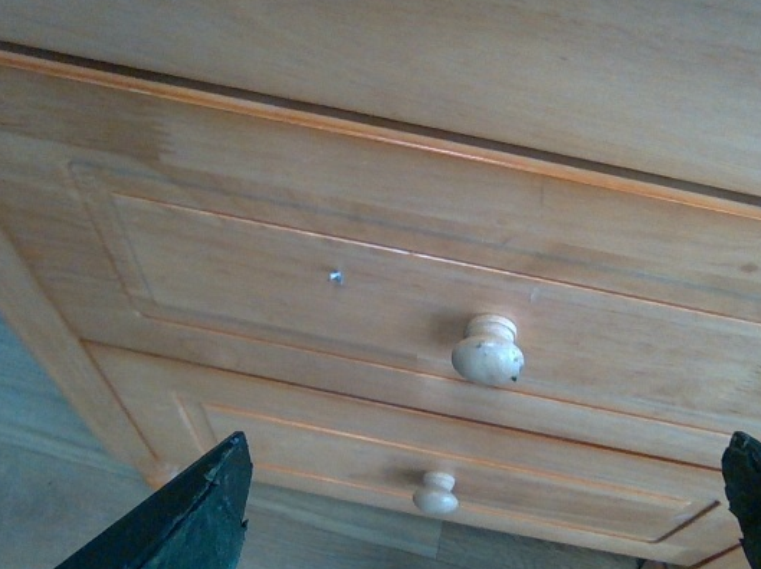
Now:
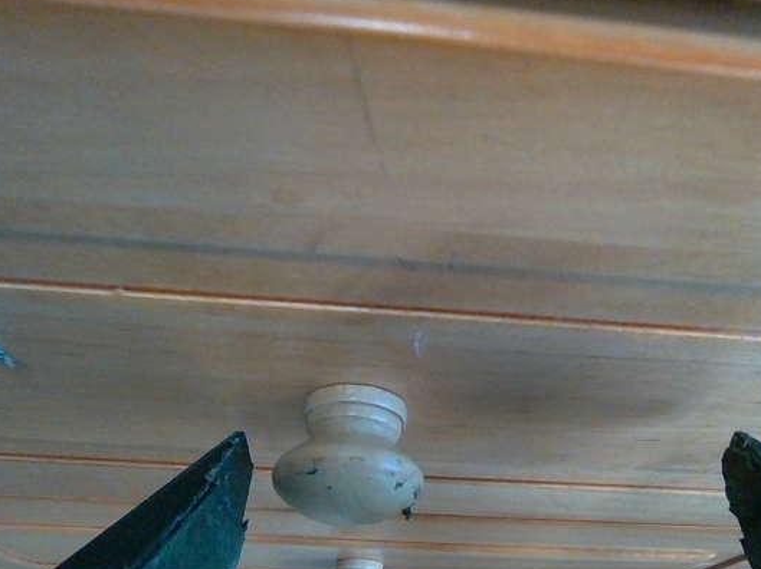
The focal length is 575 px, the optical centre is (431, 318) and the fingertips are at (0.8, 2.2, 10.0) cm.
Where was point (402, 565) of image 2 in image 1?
[466, 483]
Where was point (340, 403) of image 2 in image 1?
[487, 322]
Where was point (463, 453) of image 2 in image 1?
[537, 370]
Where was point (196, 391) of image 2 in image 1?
[416, 310]
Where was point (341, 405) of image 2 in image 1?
[487, 323]
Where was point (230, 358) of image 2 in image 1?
[445, 292]
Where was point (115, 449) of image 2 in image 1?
[343, 346]
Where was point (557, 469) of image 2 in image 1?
[587, 390]
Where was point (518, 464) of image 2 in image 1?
[566, 384]
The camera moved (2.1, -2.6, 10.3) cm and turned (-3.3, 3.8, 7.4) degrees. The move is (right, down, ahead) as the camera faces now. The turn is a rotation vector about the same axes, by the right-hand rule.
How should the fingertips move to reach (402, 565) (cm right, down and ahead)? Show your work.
Same point in image 1: (466, 483)
Lens distortion: small
Corrected for the turn = (466, 483) rotated by (3.3, -3.8, -7.4) degrees = (446, 444)
Disparity in y = 444 − 565 = -121 px
Pixels from centre = 444 − 318 = 126 px
Depth = (focal length × move down − pixels from centre × move ahead) / disparity = (575 × (-2.6) − 126 × 10.3) / (-121) = (-1495 − 1297.8) / (-121) = -2792.8 / (-121) = 23.1 cm
Right of the camera = (x − centre x) × depth / focal length = (402 − 431) × 23.1 / 575 = -1.2 cm
Down from the camera = (y − centre y) × depth / focal length = (565 − 318) × 23.1 / 575 = 9.9 cm
Offset = (right, down, depth) − fingertips = (-1.2, 9.9, 23.1) − (0.8, 2.2, 10.0) = (-2.0, 7.7, 13.1) cm
If I closed now, would that point be between the fingertips? no
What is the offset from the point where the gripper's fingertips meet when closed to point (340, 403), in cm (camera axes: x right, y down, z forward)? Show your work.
Same point in image 1: (487, 322)
Lens distortion: small
Corrected for the turn = (487, 322) rotated by (3.3, -3.8, -7.4) degrees = (447, 284)
Disparity in y = 284 − 403 = -119 px
Pixels from centre = 284 − 318 = -34 px
Depth = (focal length × move down − pixels from centre × move ahead) / disparity = (575 × (-2.6) − (-34) × 10.3) / (-119) = (-1495 − (-350.2)) / (-119) = -1144.8 / (-119) = 9.6 cm
Right of the camera = (x − centre x) × depth / focal length = (340 − 431) × 9.6 / 575 = -1.5 cm
Down from the camera = (y − centre y) × depth / focal length = (403 − 318) × 9.6 / 575 = 1.4 cm
Offset = (right, down, depth) − fingertips = (-1.5, 1.4, 9.6) − (0.8, 2.2, 10.0) = (-2.3, -0.8, -0.4) cm
If I closed now, would that point be between the fingertips? maybe
